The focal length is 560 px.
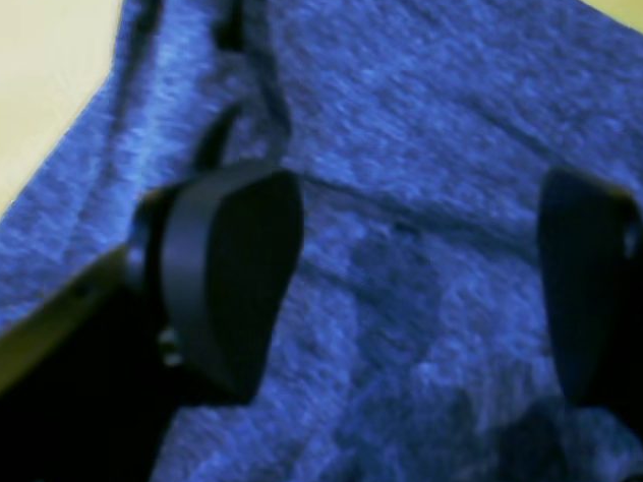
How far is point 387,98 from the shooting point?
0.18 metres

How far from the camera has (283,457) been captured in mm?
179

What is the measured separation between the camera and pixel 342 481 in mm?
165

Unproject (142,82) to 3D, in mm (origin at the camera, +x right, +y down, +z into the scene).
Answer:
(-53, -48, 185)

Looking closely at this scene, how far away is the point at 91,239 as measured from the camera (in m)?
0.19

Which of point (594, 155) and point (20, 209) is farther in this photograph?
point (20, 209)

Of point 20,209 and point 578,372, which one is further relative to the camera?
point 20,209

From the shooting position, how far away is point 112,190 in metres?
0.19

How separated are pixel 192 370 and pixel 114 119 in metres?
0.12

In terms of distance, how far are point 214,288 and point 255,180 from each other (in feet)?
0.07

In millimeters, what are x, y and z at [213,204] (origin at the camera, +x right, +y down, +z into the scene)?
(-15, -5, 85)

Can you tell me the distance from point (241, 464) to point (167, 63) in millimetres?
121

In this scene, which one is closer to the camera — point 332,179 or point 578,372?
point 578,372

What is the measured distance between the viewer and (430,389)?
0.16 metres

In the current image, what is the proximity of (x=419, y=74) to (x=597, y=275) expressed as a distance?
0.11 m

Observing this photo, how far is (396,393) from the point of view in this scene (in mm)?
167

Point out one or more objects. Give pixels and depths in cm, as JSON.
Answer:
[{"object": "T-shirt", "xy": [415, 129], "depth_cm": 17.2}]

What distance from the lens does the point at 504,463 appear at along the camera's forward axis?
15.4 cm
